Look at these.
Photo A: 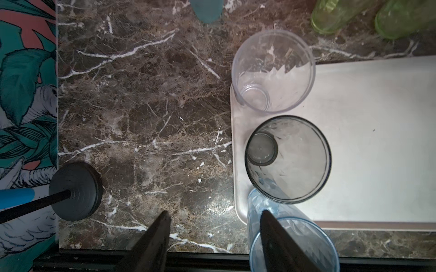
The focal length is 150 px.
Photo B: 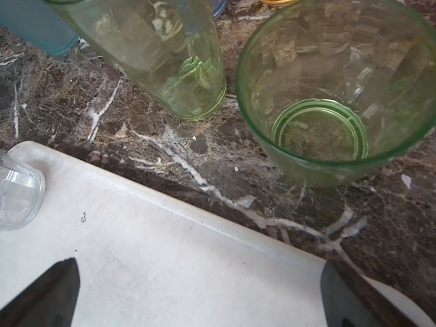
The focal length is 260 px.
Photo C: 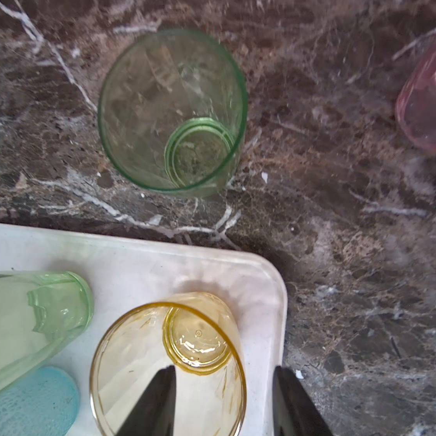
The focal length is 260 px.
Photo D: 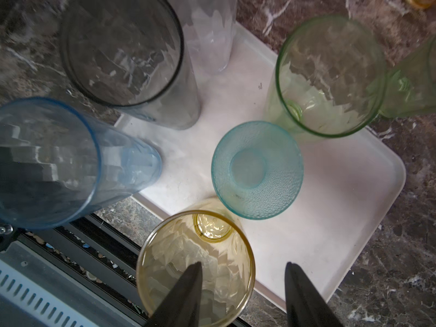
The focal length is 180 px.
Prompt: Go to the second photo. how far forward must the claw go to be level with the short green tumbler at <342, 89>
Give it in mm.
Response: 107 millimeters

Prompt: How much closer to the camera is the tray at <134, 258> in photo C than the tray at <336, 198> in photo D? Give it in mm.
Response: 46 millimeters

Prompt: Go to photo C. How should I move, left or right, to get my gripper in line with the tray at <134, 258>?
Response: Left

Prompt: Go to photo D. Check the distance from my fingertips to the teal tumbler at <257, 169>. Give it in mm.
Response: 79 millimeters

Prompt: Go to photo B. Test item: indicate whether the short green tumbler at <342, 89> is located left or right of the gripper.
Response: Right

